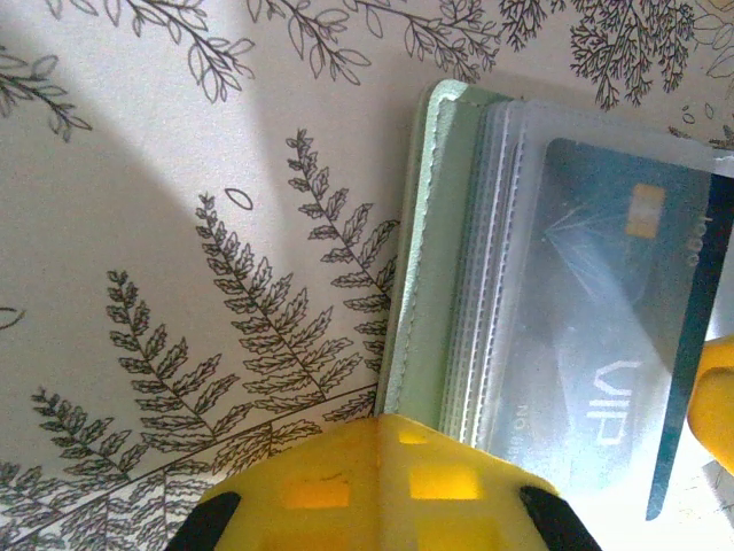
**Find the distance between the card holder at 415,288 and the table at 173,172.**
Around 4.8 cm.

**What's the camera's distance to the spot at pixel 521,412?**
About 9.2 cm from the camera.

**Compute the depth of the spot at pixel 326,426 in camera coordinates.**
The depth is 9.1 cm.

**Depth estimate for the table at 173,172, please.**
It's roughly 7.1 cm from the lens.

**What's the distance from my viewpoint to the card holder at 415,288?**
9.0 cm, roughly.

